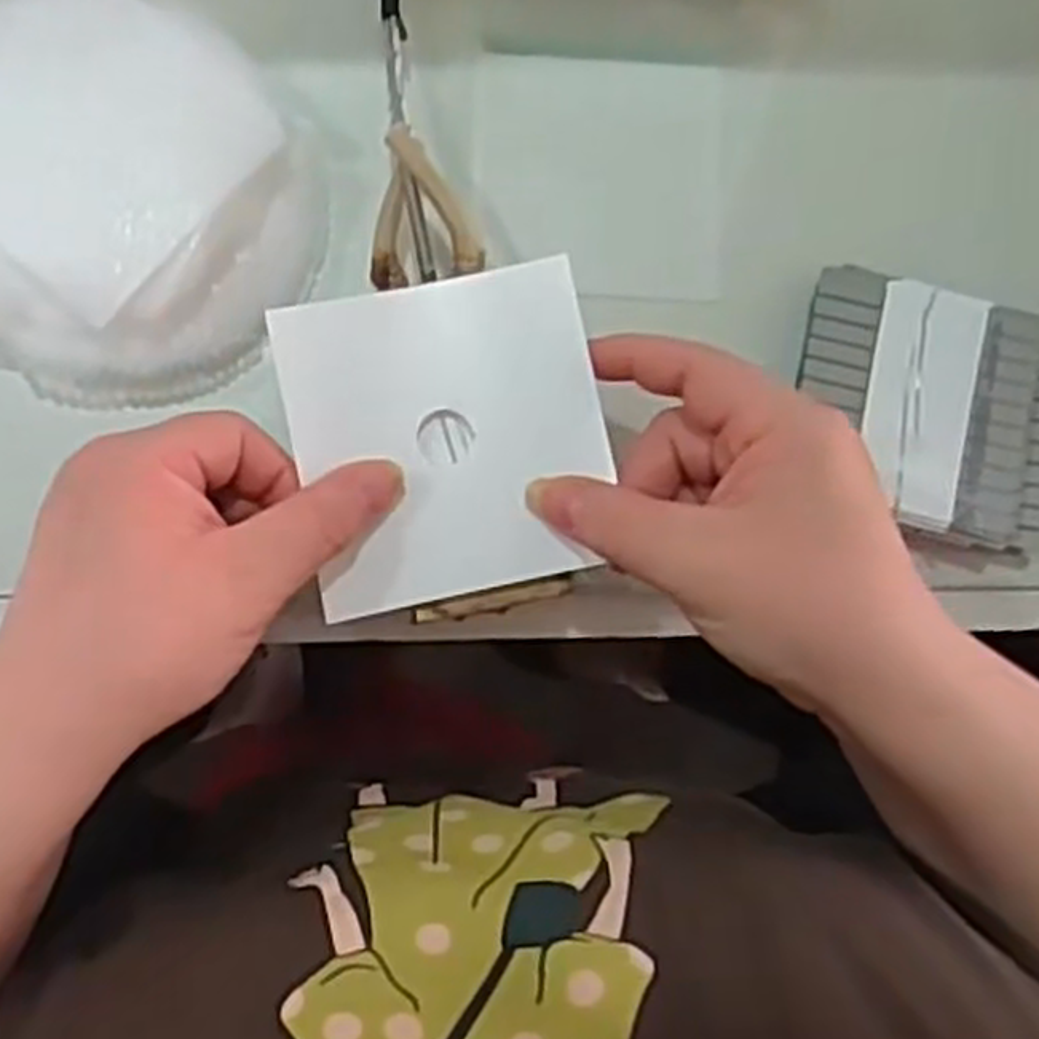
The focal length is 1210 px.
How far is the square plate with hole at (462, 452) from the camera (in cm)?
37.1
